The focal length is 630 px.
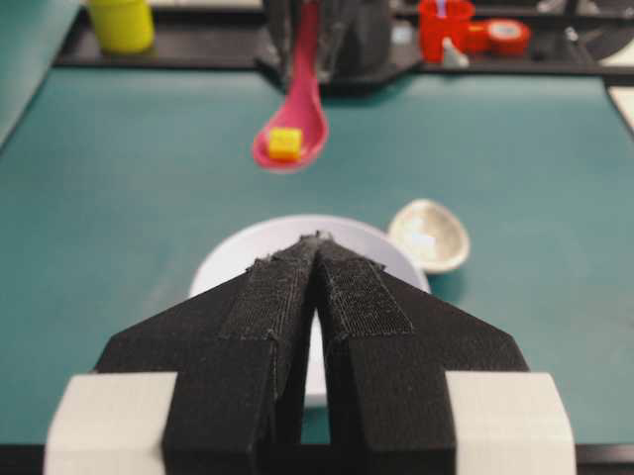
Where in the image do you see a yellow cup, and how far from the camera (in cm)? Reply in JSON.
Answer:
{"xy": [121, 25], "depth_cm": 78.9}

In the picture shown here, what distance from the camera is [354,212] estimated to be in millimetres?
563

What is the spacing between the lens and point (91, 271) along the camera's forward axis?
0.51 meters

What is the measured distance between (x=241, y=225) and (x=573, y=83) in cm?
45.6

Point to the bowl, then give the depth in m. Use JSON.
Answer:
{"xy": [233, 259], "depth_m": 0.467}

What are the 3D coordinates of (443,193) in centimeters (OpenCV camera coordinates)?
(12.8, -3.7, 58.8)

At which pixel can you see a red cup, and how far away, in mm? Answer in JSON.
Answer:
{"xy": [444, 29], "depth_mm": 788}

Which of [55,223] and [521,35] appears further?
[521,35]

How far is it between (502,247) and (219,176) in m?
0.27

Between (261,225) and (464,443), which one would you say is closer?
(464,443)

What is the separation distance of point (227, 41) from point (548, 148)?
1.463 feet

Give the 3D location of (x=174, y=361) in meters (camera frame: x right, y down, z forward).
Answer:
(-0.012, 0.012, 0.060)

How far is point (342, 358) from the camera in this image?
6.5 centimetres

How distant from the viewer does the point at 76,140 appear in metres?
0.65

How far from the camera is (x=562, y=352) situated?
44.3 cm

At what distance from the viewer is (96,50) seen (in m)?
0.81

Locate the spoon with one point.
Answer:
(291, 123)

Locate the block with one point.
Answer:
(285,142)

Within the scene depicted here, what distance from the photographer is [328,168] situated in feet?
2.02

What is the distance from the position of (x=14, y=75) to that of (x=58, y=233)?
280 millimetres

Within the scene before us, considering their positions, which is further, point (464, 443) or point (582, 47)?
point (582, 47)

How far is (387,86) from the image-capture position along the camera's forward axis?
2.441 feet
